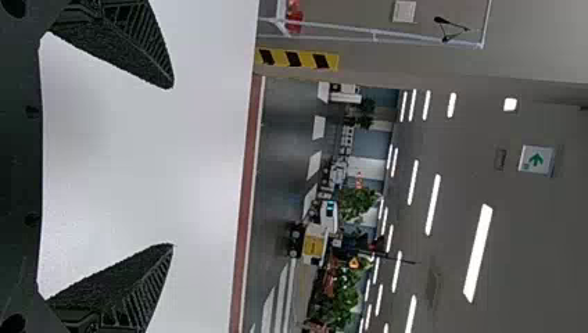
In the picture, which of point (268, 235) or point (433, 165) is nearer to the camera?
point (268, 235)

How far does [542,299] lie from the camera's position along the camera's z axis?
245.3 cm

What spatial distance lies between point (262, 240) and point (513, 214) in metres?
2.874

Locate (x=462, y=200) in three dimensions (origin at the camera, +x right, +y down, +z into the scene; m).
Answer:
(2.564, 0.537, 4.549)

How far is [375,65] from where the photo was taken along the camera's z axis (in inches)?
75.32

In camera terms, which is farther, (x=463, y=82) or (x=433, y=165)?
(x=433, y=165)

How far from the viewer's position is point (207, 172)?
0.411 metres

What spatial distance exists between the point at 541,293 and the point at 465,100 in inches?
139.67

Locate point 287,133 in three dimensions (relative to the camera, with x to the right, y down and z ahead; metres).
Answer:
(-0.095, -0.465, 4.466)

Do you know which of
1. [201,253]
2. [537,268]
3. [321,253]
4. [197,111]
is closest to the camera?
[197,111]

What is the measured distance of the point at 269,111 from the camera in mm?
3502

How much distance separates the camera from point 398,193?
10183 millimetres

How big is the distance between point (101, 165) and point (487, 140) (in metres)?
4.643

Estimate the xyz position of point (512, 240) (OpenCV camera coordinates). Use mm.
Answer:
(2214, 766, 3016)

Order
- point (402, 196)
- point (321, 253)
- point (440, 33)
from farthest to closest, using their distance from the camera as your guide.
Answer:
point (402, 196) > point (321, 253) > point (440, 33)

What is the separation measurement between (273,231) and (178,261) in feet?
13.673

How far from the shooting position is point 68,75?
0.659 ft

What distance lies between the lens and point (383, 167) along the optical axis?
1368.1 cm

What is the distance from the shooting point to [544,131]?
2758mm

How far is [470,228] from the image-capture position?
408.3cm

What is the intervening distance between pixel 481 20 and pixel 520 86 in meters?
0.523

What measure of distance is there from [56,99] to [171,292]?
263 millimetres

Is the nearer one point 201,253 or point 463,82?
point 201,253
